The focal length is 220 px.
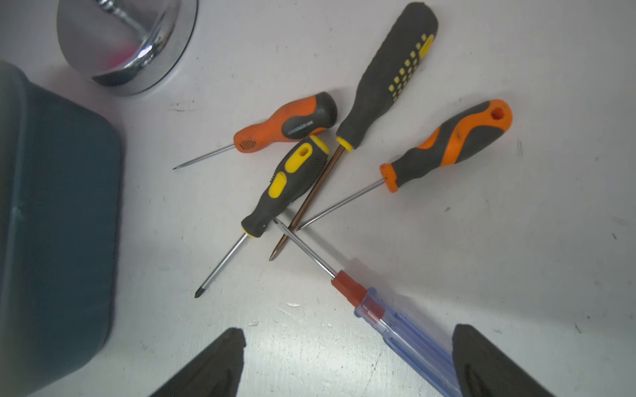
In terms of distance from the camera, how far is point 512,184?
140 mm

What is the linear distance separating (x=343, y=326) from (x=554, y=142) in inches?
6.88

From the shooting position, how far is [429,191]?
0.494ft

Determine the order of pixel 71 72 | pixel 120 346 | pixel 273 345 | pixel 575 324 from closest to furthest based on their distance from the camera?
pixel 575 324 < pixel 273 345 < pixel 120 346 < pixel 71 72

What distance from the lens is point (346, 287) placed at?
144 mm

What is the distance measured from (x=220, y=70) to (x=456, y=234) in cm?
23.2

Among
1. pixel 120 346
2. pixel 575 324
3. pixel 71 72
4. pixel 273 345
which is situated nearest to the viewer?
pixel 575 324

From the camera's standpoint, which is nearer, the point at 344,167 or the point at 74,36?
the point at 344,167

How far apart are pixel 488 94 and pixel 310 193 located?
134 mm

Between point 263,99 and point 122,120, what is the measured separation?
6.22 inches

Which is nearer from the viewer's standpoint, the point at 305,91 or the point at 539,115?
the point at 539,115

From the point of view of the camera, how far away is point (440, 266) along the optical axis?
0.145 metres

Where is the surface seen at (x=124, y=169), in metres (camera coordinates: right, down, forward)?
(-0.204, -0.034, 0.215)

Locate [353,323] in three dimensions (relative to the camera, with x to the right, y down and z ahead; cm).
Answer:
(1.4, 7.6, 15.6)

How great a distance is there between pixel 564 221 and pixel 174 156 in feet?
0.979

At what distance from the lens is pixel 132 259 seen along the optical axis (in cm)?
20.5

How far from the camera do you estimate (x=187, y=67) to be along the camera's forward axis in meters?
0.210

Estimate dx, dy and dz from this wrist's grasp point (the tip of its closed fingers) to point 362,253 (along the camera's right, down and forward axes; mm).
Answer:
(21, -19, 63)

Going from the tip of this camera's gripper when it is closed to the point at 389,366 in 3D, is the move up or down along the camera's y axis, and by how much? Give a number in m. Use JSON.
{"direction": "down", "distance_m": 0.049}

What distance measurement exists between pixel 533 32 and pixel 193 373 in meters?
0.245

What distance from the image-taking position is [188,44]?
0.211 metres

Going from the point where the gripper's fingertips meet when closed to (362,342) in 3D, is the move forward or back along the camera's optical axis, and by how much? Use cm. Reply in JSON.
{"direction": "forward", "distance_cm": 5.8}

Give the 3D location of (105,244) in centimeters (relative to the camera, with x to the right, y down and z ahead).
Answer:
(-19.6, 3.0, 19.0)

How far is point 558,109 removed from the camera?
0.137m

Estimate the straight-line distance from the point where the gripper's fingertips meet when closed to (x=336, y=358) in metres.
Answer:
0.079

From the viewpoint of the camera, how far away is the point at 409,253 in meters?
0.150

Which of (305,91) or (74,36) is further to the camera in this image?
(74,36)
